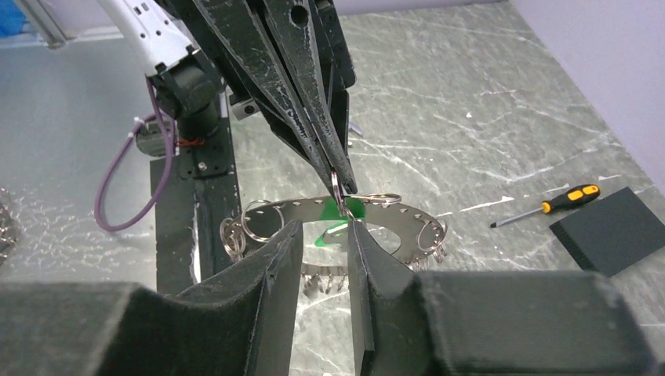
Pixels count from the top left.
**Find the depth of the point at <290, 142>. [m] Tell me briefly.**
The point at <290, 142> lies at roughly 0.196 m from the camera.

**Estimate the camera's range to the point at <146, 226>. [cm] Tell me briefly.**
From where the picture was taken, the point at <146, 226> is about 48.4 cm away.

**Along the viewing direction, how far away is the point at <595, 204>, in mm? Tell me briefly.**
From where the picture was taken, the point at <595, 204> is about 536 mm away.

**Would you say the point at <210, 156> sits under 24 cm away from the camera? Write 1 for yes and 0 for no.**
0

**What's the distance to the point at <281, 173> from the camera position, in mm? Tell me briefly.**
The point at <281, 173> has a depth from the camera of 548 mm.

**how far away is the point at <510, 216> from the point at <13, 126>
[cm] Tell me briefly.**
Taking depth into account, the point at <13, 126> and the point at <510, 216> are 81.8 cm apart.

